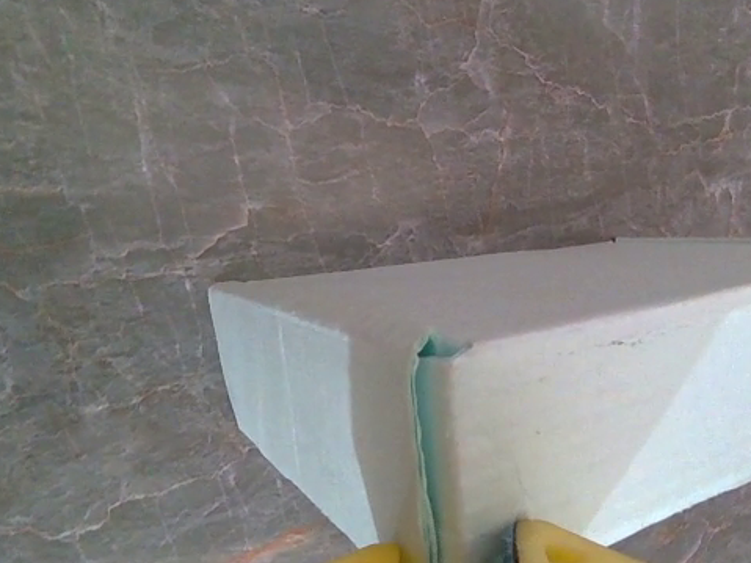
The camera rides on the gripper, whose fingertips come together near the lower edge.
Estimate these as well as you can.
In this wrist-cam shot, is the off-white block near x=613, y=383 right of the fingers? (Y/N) Y
